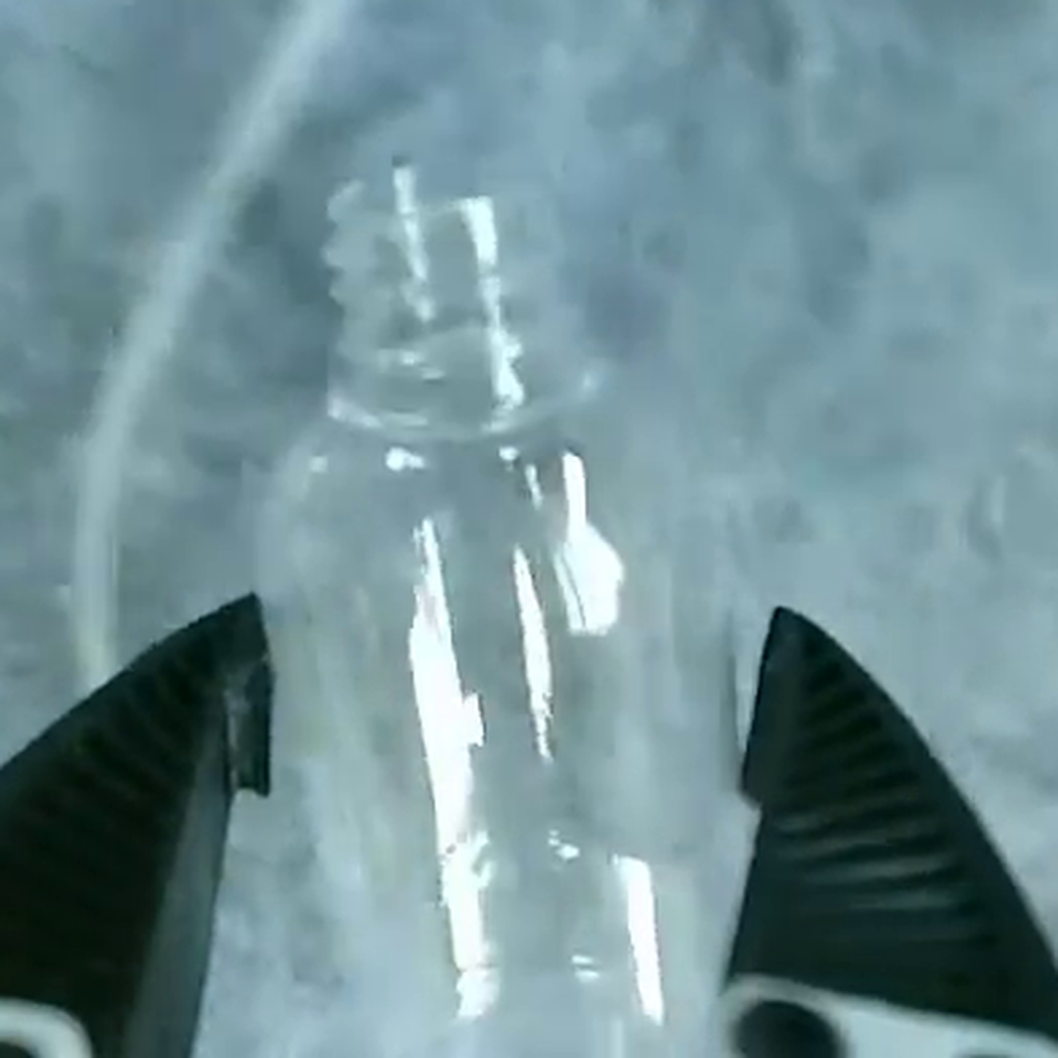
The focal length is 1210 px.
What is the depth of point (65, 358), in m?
0.124
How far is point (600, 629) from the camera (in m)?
0.129
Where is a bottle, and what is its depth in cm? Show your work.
Location: (506, 750)
Edge pixels: (268, 618), (684, 607)
Apparent size = sqrt((684 - 268)^2 + (618 - 607)^2) = 416 px
Actual size: about 4.4 cm
Depth = focal length * actual size / apparent size = 1210 * 4.4 / 416 = 12.8 cm
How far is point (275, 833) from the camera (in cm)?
14.2
